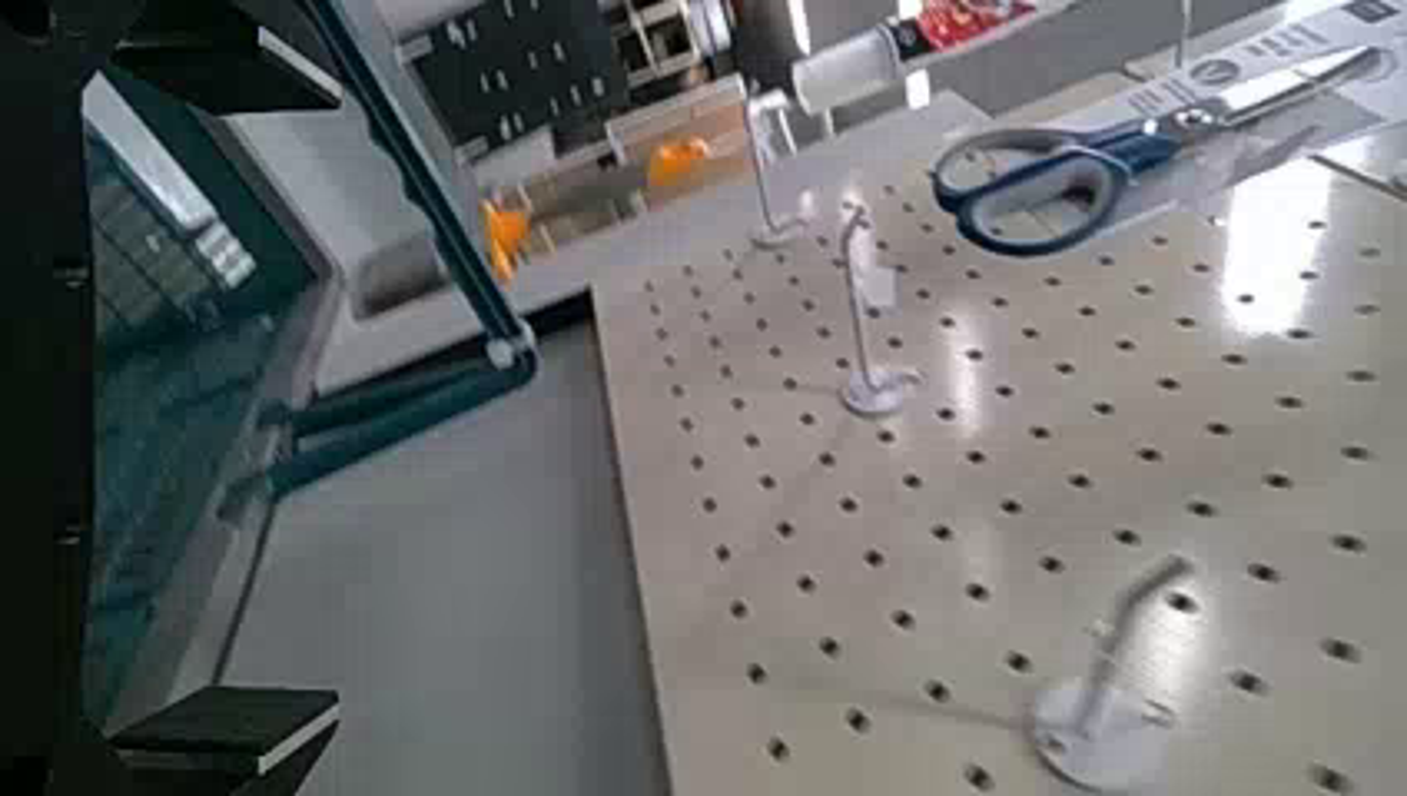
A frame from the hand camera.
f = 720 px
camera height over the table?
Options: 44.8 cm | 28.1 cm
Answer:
28.1 cm
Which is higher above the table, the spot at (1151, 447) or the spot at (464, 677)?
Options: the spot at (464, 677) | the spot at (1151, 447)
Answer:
the spot at (1151, 447)
